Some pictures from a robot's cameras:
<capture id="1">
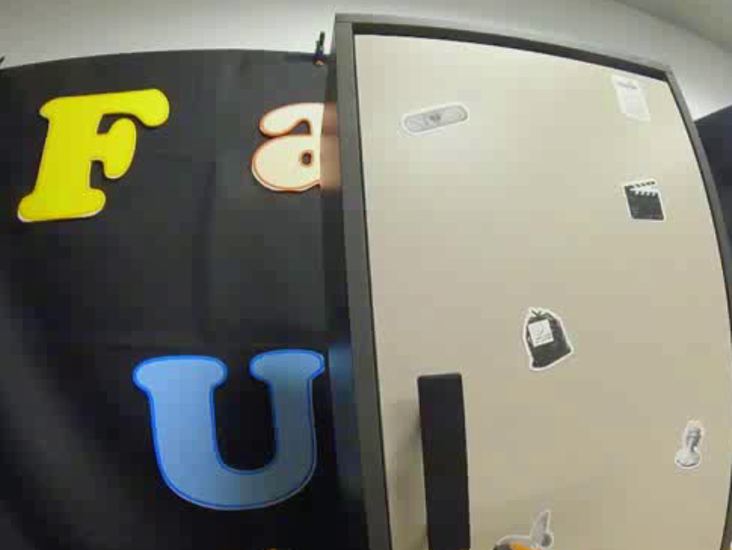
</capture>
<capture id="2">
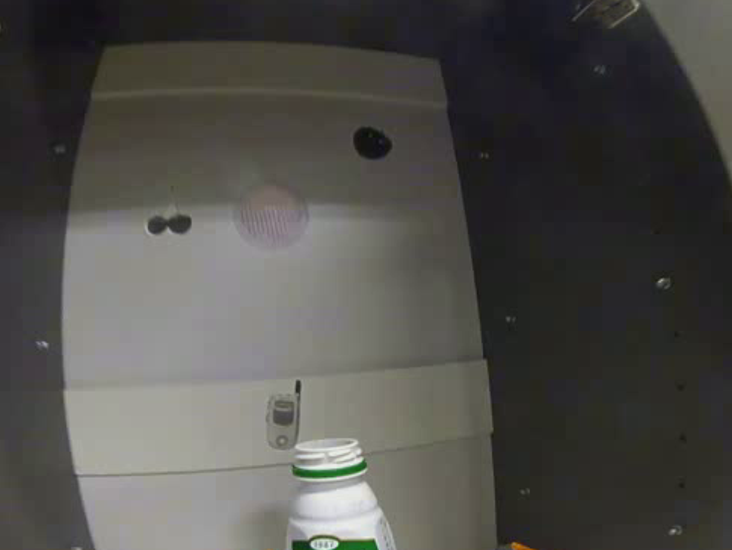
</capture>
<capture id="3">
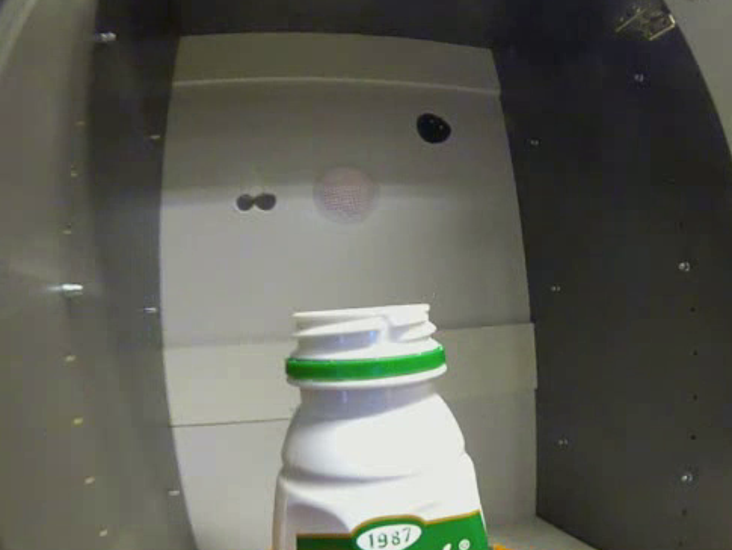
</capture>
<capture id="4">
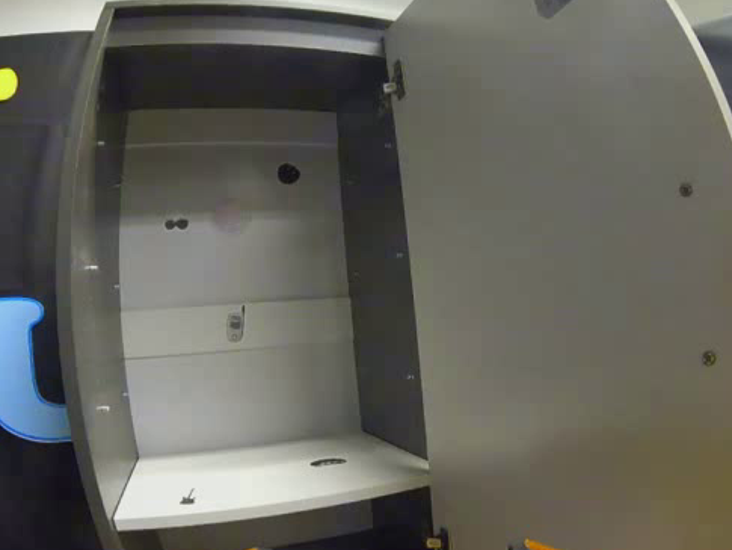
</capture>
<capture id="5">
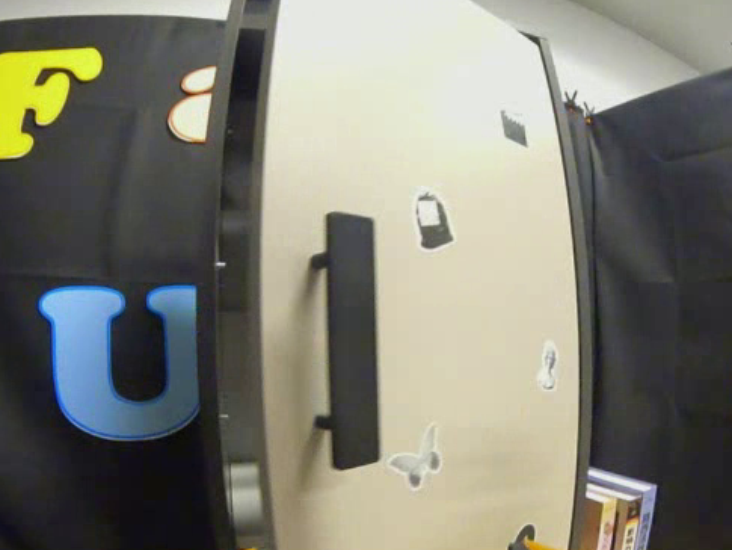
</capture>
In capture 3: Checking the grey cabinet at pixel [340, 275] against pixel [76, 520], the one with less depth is pixel [76, 520].
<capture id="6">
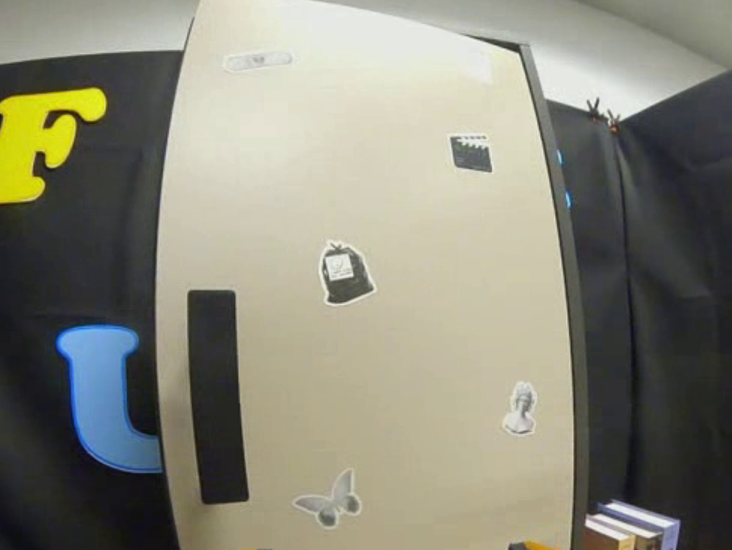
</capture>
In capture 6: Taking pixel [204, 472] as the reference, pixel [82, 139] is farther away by 54.3 cm.
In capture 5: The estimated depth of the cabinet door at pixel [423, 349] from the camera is 31.4 cm.
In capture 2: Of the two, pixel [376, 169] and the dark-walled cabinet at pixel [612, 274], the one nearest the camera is the dark-walled cabinet at pixel [612, 274].
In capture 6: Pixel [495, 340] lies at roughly 41.0 cm from the camera.
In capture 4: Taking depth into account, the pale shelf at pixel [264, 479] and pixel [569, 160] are 48.7 cm apart.
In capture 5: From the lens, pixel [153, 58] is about 89.2 cm away.
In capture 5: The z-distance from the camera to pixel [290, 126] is 27.0 cm.
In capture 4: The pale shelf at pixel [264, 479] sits 50.6 cm from the camera.
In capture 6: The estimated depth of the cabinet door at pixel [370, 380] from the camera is 37.4 cm.
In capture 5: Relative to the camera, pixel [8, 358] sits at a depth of 66.4 cm.
